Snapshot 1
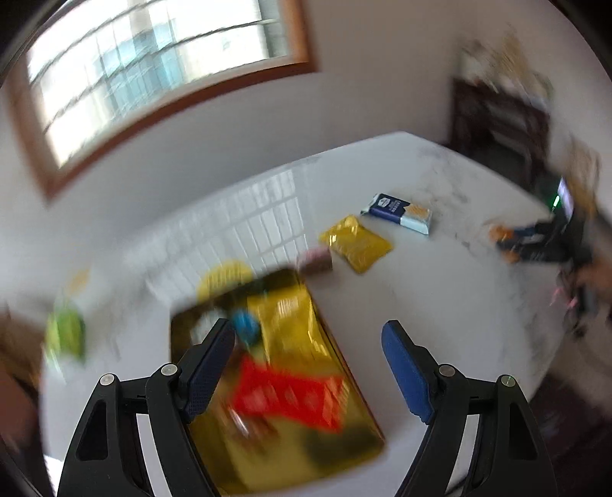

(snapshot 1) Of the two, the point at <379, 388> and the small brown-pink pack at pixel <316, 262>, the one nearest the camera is the point at <379, 388>.
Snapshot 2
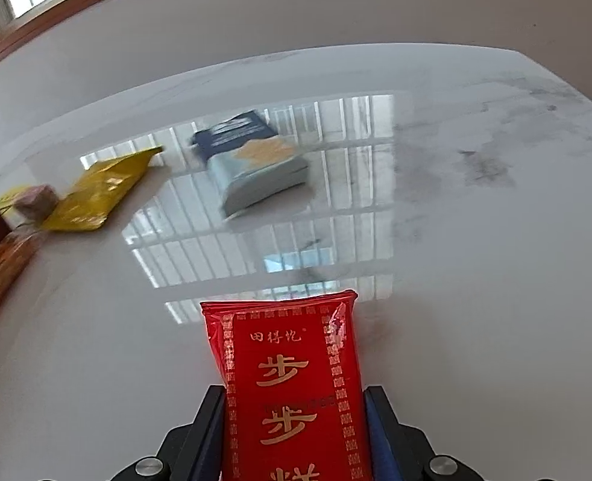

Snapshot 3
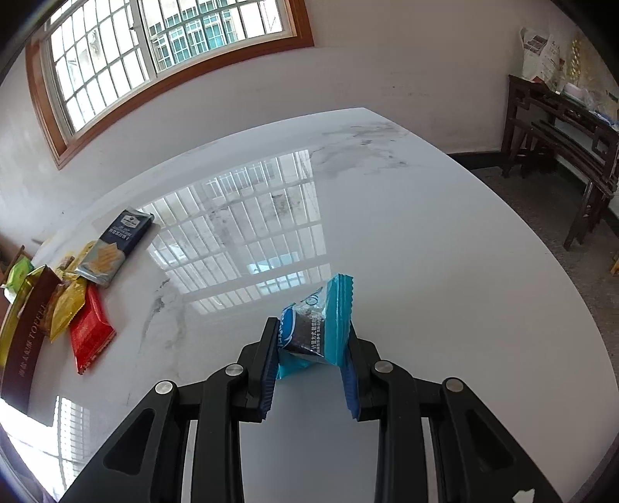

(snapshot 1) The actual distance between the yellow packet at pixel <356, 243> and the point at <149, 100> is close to 48.1 inches.
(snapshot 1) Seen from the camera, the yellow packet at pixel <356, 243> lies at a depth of 12.9 inches.
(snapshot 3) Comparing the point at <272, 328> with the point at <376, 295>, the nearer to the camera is the point at <272, 328>.
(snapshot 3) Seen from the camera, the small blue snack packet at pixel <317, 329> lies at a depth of 3.8 inches.
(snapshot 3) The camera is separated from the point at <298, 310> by 4.1 inches.
